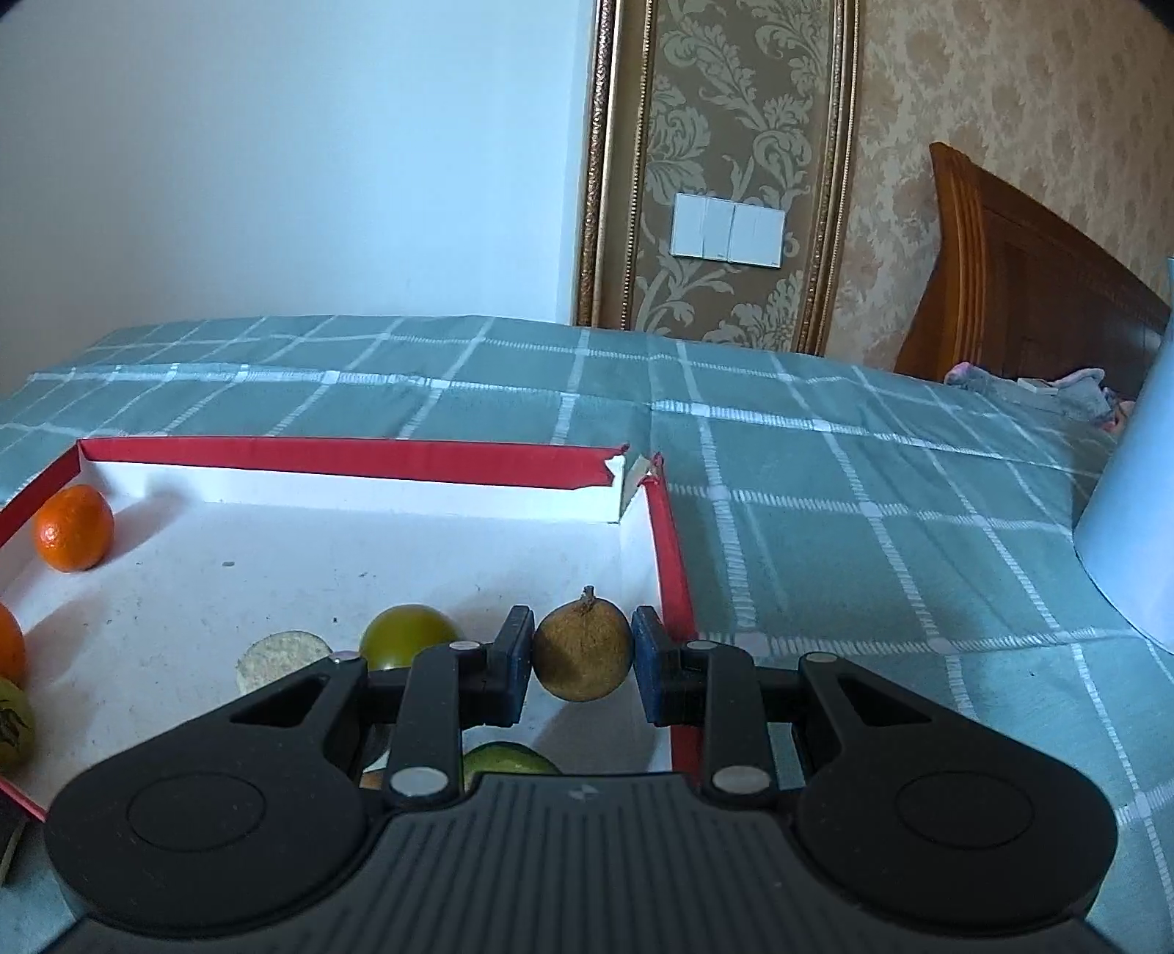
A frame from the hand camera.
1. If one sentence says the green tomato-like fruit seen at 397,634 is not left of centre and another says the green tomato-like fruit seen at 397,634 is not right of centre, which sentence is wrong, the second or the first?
The first.
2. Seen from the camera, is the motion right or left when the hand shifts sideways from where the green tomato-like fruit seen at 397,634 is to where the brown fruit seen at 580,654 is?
Right.
